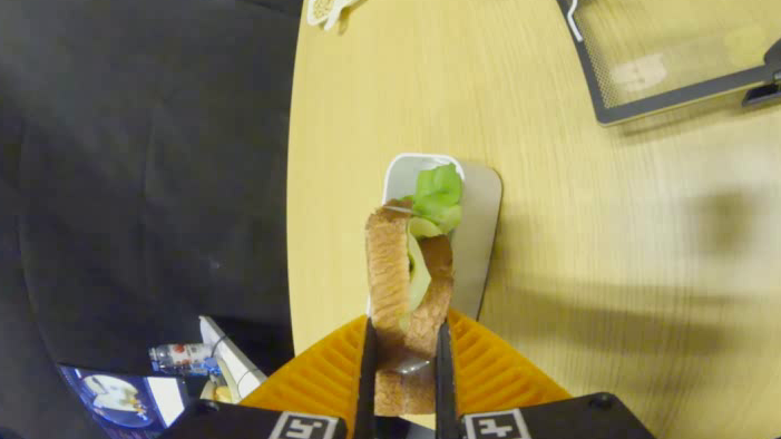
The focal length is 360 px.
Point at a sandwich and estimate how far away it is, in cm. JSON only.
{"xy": [412, 302], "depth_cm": 12.5}
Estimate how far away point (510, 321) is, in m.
0.21
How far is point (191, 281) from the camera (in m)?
0.83
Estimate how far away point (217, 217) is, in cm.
84.5
